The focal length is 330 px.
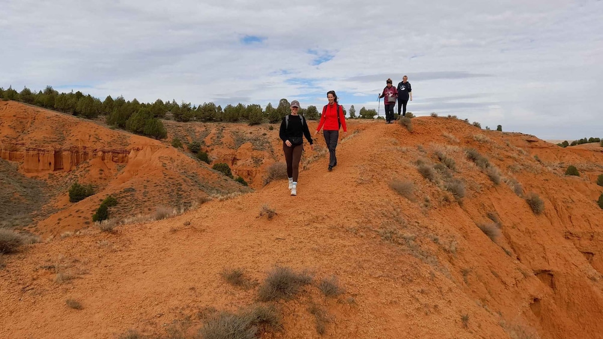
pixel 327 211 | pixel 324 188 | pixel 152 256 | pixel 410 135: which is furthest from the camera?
pixel 410 135

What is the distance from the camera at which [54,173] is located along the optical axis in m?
30.5

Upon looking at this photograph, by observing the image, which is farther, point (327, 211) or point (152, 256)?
point (327, 211)

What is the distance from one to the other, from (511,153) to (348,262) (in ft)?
44.3

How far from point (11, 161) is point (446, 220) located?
37.6m

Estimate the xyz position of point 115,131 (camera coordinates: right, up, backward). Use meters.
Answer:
(-19.64, 4.05, -35.00)

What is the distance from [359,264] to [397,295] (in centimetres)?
74

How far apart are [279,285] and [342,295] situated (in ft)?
2.80

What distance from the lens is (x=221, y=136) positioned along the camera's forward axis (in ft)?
157

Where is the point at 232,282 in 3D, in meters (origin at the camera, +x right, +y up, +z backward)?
(-0.93, -1.52, -4.45)

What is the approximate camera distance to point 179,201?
73.6 ft

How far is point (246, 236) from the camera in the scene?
241 inches

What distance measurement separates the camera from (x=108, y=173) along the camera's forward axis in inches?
1212

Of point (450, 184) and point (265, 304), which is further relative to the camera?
point (450, 184)

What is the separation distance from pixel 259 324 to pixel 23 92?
55409 mm

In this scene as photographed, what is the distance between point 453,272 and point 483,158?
7859mm

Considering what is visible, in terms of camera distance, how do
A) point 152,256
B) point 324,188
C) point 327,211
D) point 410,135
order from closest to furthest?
point 152,256 → point 327,211 → point 324,188 → point 410,135

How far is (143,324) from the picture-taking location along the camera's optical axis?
12.1 feet

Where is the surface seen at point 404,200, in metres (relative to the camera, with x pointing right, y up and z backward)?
(2.48, -0.75, -8.02)

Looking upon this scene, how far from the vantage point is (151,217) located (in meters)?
8.38

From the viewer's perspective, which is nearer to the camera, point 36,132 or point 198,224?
point 198,224

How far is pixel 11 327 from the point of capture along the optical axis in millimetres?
3742

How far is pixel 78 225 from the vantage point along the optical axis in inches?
790
